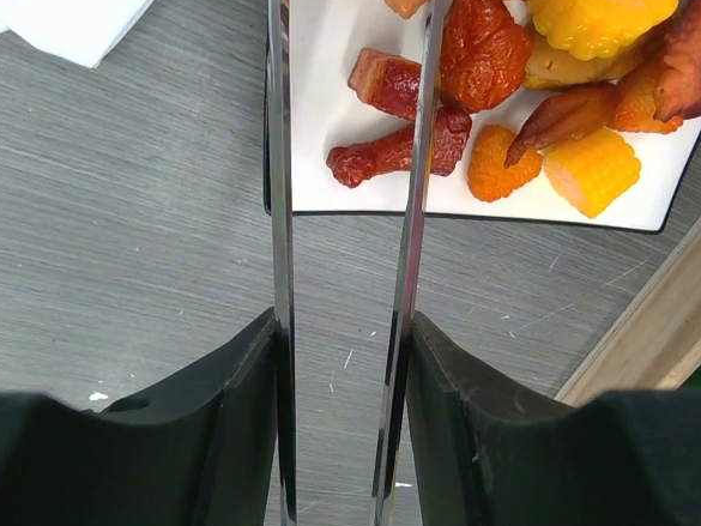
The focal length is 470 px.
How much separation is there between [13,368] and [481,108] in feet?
0.92

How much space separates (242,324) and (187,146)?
0.350 feet

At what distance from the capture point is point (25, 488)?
0.118 ft

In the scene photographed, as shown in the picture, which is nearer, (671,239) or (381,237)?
(381,237)

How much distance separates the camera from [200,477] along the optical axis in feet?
0.22

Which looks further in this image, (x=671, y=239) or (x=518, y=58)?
(x=671, y=239)

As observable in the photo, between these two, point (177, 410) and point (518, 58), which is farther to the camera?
point (518, 58)

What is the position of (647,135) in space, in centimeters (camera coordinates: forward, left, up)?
(22.6, -14.5, 6.2)

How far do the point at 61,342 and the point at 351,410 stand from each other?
7.23 inches

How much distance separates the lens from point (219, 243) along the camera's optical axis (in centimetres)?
24.2

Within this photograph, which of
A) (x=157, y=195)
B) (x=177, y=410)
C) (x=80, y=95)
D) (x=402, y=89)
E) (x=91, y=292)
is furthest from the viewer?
(x=91, y=292)

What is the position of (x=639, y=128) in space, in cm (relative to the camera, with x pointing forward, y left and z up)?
(21.4, -13.3, 6.2)

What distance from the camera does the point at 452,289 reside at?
0.930ft

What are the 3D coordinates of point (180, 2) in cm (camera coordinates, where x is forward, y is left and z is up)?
(18.3, 6.7, 10.2)

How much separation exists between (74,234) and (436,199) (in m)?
0.18

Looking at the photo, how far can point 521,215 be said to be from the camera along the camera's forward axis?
0.794ft

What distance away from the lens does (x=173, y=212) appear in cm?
22.8

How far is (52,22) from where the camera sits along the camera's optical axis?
0.17 metres

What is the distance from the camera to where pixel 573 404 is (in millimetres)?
338

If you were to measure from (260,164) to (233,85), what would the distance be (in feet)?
0.12

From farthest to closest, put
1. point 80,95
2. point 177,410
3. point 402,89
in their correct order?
point 80,95 > point 402,89 > point 177,410

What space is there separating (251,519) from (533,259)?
233mm

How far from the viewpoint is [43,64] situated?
0.610 feet
